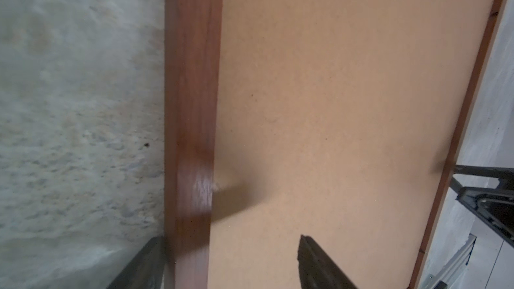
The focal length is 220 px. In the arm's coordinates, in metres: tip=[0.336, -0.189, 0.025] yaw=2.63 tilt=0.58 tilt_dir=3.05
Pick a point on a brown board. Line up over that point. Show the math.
Brown board: at (358, 4)
Spot straight below the gripper: (216, 227)
Offset right in the image ≈ 0.083 m
Offset up in the image ≈ 0.099 m
Image right, in the arm's axes = (cos(yaw), sin(yaw)) = (cos(2.63), sin(2.63)) = (-0.872, 0.490)
Image up, in the arm's axes = (-sin(yaw), cos(yaw)) = (-0.490, -0.872)
Move = offset right × image right + offset up × image up = 0.083 × (-0.872, 0.490) + 0.099 × (-0.490, -0.872) = (-0.121, -0.046) m
Target = tip + move = (0.336, -0.189) + (-0.121, -0.046) = (0.215, -0.235) m
Length of the move = √((-0.121)² + (-0.046)²) = 0.129 m
Lined up before the move (within 0.02 m)? 0.129 ≥ 0.02, so no
